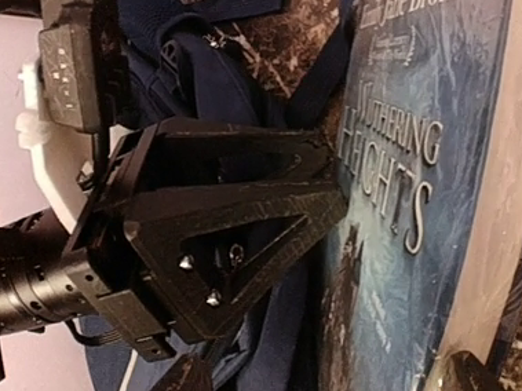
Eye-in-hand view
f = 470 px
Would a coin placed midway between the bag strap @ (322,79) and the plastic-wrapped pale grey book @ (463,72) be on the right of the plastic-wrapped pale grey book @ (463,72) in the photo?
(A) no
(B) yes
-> (A) no
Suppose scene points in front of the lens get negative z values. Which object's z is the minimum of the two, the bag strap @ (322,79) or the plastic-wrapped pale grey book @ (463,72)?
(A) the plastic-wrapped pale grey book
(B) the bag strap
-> (B) the bag strap
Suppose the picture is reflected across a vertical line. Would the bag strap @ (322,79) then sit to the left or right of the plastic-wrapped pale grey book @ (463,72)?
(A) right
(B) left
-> (A) right
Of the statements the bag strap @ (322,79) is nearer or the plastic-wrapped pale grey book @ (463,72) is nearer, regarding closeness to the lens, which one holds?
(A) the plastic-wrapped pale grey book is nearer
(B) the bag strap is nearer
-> (A) the plastic-wrapped pale grey book is nearer
